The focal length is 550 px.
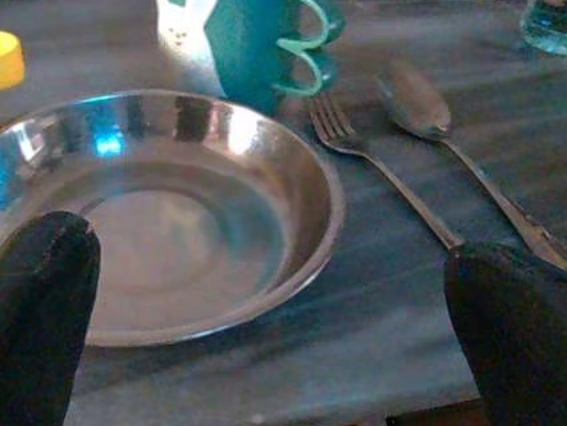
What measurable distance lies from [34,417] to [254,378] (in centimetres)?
12.2

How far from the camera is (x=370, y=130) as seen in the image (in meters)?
0.318

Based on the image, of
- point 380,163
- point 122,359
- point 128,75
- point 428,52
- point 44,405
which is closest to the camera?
point 44,405

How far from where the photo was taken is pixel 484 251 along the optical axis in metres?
0.095

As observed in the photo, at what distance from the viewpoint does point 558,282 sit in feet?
0.264

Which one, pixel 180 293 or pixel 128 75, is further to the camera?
pixel 128 75

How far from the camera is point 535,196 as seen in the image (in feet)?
0.932

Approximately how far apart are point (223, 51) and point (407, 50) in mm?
209

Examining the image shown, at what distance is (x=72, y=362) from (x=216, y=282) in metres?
0.127

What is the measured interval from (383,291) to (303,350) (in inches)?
1.79

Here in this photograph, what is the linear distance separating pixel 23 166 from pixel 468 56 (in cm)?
33.5

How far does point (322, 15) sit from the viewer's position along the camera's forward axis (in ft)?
0.813

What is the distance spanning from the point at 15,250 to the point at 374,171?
0.227 m

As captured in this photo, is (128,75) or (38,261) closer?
(38,261)

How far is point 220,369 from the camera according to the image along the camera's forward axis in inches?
7.31

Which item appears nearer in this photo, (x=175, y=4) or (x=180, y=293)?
(x=180, y=293)

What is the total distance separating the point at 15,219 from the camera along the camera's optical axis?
21.8 centimetres

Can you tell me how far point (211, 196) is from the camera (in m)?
0.248

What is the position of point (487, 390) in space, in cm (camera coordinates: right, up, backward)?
(3.2, -2.8, -8.9)

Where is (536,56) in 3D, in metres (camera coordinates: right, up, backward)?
(0.196, 0.121, -0.437)

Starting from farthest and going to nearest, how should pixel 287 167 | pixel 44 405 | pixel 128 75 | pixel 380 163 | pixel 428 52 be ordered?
1. pixel 428 52
2. pixel 128 75
3. pixel 380 163
4. pixel 287 167
5. pixel 44 405

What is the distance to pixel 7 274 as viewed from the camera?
7.1 centimetres

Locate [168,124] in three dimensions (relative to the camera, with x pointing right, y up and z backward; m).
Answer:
(-0.057, 0.044, -0.267)
